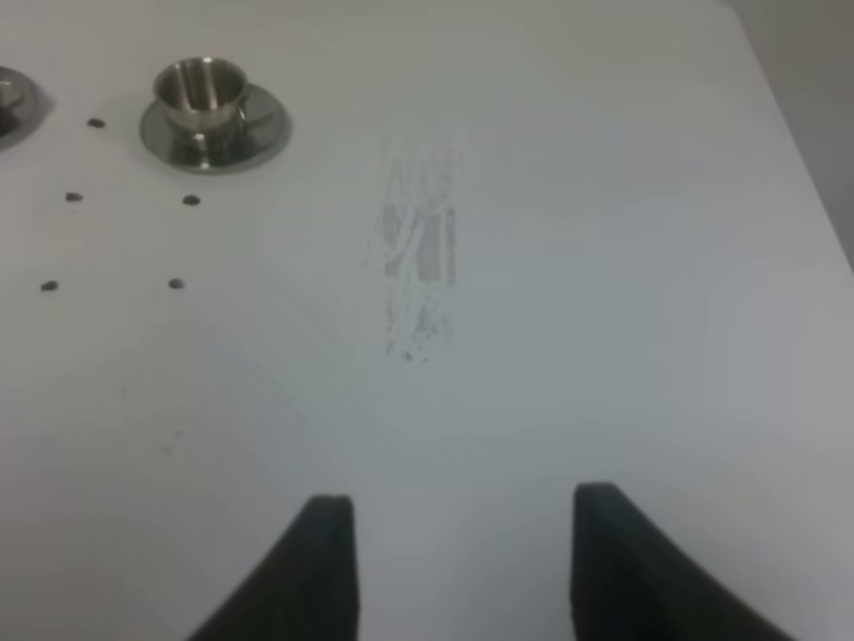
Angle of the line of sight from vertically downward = 40°
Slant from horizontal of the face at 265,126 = 29°
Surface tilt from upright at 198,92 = 37°
